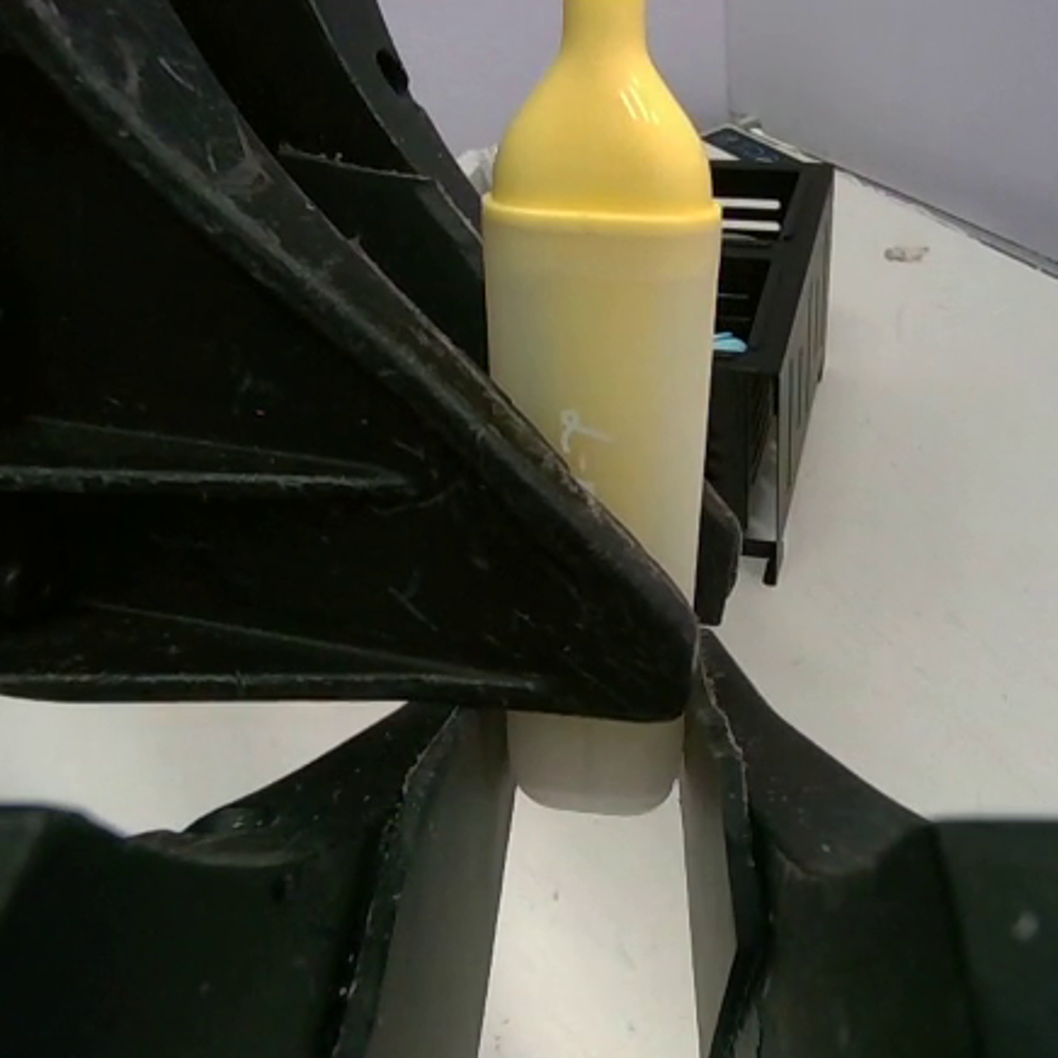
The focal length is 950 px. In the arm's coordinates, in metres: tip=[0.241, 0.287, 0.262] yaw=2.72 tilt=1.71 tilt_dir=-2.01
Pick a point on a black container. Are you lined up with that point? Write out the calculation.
Black container: pixel (777, 263)
Spot straight below the gripper: (601, 651)
Error right in the picture ≈ 0.060 m
Error up in the picture ≈ 0.310 m
Picture right, in the arm's axes = (cos(yaw), sin(yaw)) = (cos(2.72), sin(2.72)) = (-0.912, 0.409)
Picture up, in the arm's axes = (-sin(yaw), cos(yaw)) = (-0.409, -0.912)
Move = error right · picture right + error up · picture up = 0.060 · (-0.912, 0.409) + 0.310 · (-0.409, -0.912) = (-0.182, -0.258) m
New position = tip + move = (0.241, 0.287) + (-0.182, -0.258) = (0.059, 0.029) m
Distance to move = √((-0.182)² + (-0.258)²) = 0.316 m
Lined up (within 0.02 m)? 0.316 ≥ 0.02, so no
